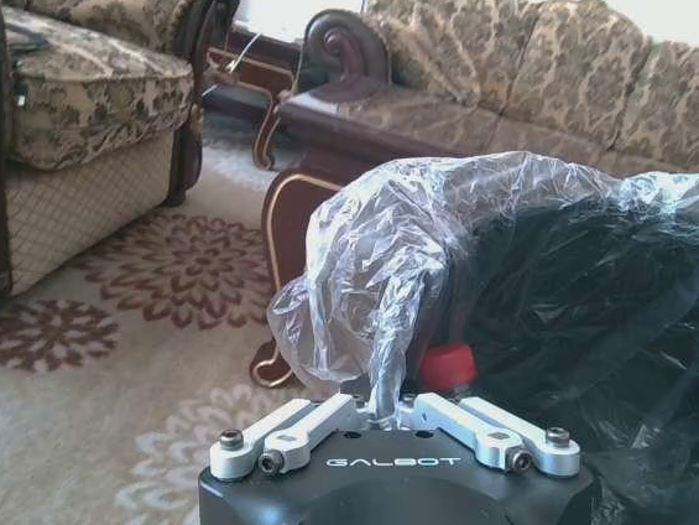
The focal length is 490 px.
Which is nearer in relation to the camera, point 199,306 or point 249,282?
point 199,306

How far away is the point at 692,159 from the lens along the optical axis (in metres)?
2.159

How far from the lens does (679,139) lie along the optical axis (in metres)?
2.145

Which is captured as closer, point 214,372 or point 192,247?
point 214,372

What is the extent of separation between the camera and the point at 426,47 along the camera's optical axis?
1.757m

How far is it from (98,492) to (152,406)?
0.547 ft

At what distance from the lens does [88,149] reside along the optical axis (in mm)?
844

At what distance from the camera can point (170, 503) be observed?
645 mm

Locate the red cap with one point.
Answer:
[448,365]

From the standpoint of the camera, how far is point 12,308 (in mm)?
888

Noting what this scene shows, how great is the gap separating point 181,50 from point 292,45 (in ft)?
2.179

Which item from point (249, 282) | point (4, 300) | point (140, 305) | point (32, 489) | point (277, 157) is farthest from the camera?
point (277, 157)

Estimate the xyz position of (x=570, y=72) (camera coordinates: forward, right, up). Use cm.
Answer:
(214.3, 97.3, 83.5)

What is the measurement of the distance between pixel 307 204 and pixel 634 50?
6.824 ft

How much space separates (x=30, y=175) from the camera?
2.617 feet

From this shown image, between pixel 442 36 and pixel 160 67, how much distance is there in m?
1.100

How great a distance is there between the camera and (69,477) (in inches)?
25.13

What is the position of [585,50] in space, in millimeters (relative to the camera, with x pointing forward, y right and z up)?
(2122, 1028, 923)
